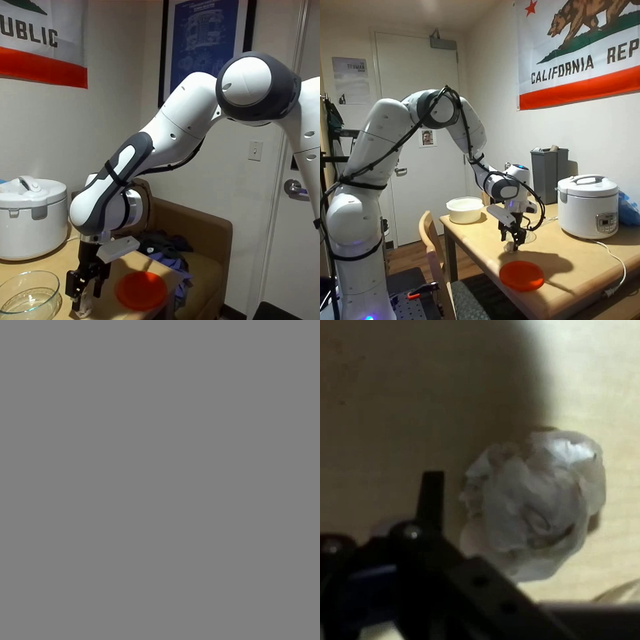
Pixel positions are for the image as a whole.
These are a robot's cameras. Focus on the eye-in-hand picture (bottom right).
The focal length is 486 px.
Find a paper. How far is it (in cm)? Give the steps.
Location: (537, 507)
Endpoints: (532, 431), (534, 581)
Span in the image = √((534 − 532)² + (581 − 431)²) = 150 px
Physical span ≈ 5.5 cm
Depth = focal length × physical span ÷ span in the image = 486 × 5.5 ÷ 150 = 17.8 cm
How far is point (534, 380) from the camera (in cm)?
18.2
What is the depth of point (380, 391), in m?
0.172
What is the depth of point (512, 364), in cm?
17.9
